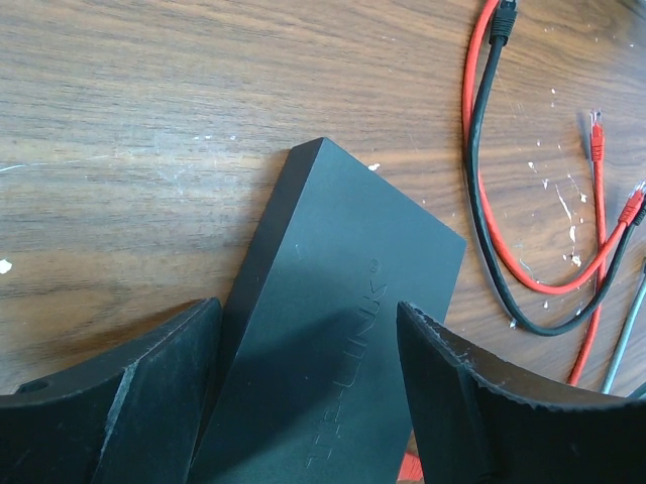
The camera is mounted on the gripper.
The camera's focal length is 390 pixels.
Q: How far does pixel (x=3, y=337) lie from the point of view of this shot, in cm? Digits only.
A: 11.5
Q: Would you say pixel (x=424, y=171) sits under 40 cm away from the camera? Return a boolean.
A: True
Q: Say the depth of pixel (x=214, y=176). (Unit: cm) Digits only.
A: 15.1
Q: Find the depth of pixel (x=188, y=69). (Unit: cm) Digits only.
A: 14.4
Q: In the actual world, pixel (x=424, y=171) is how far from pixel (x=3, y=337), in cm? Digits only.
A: 19.4
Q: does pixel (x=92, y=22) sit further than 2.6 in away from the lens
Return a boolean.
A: True
